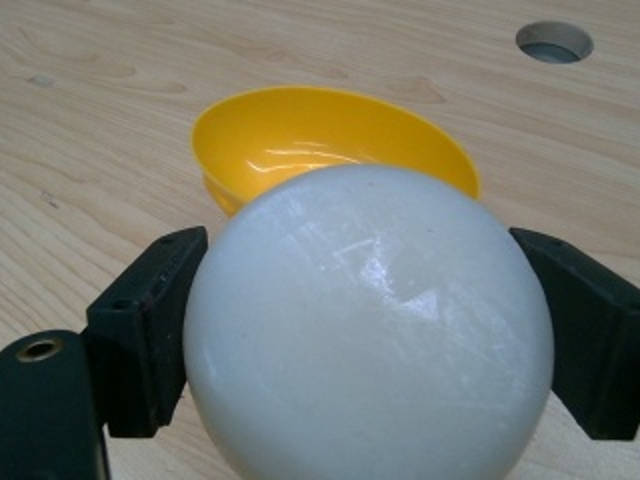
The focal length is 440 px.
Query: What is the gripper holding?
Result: The gripper appears to be holding a round, whitish ball-like object between its dark jaws.
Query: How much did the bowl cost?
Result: I can't tell the bowl's price from this photo.
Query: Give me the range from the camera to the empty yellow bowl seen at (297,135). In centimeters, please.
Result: I'd estimate 21.7 centimeters.
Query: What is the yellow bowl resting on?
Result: The yellow bowl is on a surface with a light wood grain.
